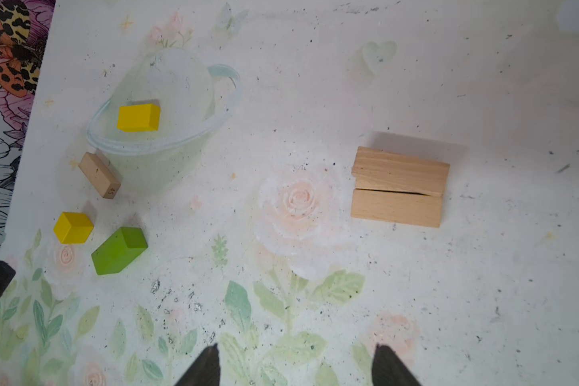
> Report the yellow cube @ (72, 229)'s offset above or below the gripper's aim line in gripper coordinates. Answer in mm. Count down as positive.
104
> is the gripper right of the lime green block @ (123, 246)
yes
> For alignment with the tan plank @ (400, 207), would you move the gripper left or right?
right
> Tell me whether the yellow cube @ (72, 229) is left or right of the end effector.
left
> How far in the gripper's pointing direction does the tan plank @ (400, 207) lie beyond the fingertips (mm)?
147
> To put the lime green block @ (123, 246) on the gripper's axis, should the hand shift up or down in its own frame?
down
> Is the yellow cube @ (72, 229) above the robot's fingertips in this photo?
yes
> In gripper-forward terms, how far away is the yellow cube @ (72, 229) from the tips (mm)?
259
